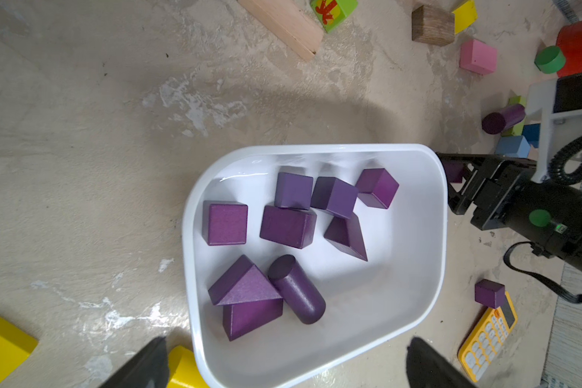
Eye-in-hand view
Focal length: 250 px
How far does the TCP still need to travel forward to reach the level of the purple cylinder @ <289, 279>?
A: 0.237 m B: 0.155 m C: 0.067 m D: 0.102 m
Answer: D
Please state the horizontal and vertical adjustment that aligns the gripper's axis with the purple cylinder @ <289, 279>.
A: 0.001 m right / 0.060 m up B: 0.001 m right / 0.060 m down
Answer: B
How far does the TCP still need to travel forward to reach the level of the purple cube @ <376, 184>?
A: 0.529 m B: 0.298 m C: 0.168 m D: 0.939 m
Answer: C
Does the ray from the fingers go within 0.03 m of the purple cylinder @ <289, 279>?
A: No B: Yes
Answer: A
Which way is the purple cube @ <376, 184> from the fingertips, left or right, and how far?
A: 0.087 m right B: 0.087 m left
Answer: A
